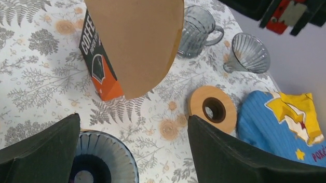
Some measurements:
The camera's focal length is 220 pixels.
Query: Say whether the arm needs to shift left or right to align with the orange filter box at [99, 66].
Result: left
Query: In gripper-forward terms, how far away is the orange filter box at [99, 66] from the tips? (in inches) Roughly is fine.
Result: 9
